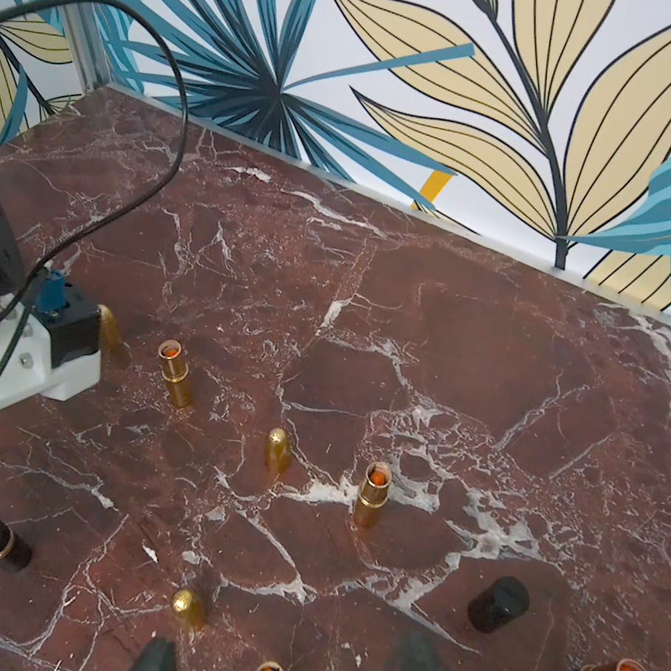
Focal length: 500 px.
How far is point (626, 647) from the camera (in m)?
0.308
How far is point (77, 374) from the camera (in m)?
0.256
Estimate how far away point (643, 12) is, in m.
0.365
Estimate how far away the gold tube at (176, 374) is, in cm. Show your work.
Actual size ≈ 5.4 cm
Edge pixels: (166, 341), (186, 406)
Size in the image = √((186 − 166)² + (406 − 341)²) = 68 px
Depth = focal length × actual size ÷ size in the image = 500 × 5.4 ÷ 68 = 39.7 cm
